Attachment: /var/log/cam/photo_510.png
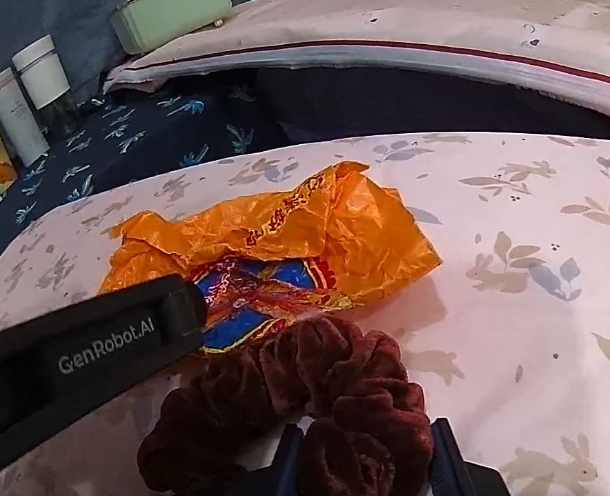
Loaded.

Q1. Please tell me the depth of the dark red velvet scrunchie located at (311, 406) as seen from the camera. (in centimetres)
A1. about 11.9 centimeters

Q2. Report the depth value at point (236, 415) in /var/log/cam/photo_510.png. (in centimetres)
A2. about 11.8 centimeters

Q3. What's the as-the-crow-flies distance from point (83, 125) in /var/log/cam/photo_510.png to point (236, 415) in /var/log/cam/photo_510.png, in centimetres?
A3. about 79.3 centimeters

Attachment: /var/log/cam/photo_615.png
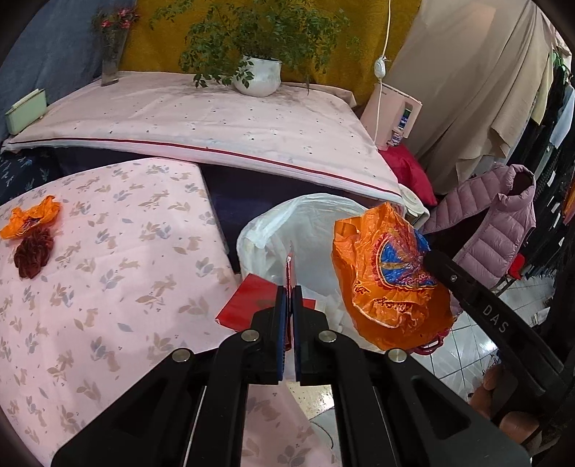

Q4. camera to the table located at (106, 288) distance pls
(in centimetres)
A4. about 19.3 centimeters

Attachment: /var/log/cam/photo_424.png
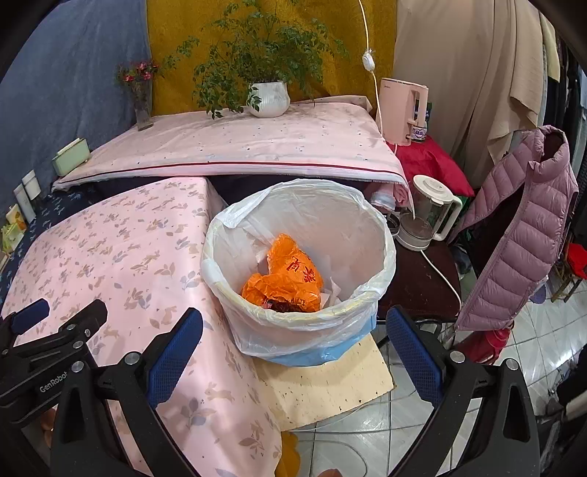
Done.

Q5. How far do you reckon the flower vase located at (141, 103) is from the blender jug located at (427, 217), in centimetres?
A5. about 143.6 centimeters

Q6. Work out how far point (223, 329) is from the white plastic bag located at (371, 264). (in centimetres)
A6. about 23.3 centimeters

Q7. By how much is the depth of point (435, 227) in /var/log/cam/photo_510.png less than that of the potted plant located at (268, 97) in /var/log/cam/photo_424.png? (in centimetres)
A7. 48.5 centimeters

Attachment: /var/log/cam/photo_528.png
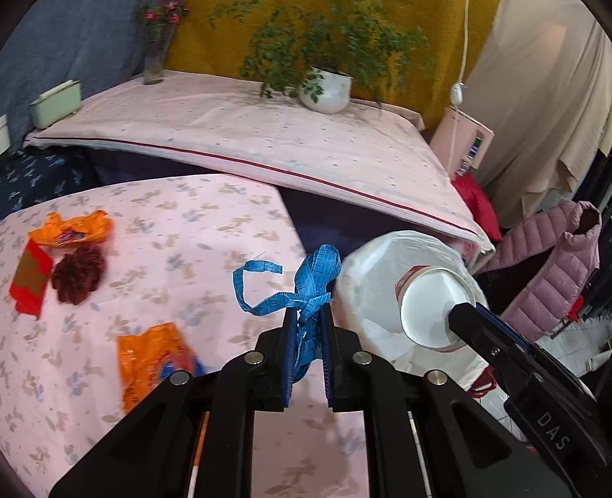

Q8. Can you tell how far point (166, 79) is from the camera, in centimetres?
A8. about 76.7 centimeters

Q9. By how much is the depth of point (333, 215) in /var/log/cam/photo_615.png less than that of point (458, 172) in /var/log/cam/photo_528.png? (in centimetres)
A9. 34.7 centimeters

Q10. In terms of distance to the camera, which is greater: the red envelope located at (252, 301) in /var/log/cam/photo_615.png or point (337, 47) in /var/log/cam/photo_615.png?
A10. point (337, 47) in /var/log/cam/photo_615.png

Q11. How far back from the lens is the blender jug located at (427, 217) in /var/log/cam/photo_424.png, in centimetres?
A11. about 62.6 centimeters

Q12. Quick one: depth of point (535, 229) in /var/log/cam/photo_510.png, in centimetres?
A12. about 16.6 centimeters

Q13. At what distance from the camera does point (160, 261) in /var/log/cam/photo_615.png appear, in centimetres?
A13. about 23.9 centimeters

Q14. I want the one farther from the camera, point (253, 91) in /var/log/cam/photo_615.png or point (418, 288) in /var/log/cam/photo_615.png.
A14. point (253, 91) in /var/log/cam/photo_615.png

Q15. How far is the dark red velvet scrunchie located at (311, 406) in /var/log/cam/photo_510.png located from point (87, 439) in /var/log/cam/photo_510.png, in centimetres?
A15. about 10.1 centimeters

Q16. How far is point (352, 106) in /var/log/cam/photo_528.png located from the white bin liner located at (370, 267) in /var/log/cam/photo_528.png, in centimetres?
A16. about 77.4 centimeters

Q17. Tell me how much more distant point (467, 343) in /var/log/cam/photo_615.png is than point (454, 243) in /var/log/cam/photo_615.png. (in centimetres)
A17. about 44.5 centimeters

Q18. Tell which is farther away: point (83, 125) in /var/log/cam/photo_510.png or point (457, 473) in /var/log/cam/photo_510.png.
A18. point (83, 125) in /var/log/cam/photo_510.png

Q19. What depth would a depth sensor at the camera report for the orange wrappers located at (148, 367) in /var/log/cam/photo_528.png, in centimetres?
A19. about 17.1 centimeters

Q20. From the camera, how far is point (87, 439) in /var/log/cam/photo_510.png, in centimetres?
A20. about 14.6 centimeters

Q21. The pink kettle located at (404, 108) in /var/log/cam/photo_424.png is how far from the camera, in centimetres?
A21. about 60.7 centimeters

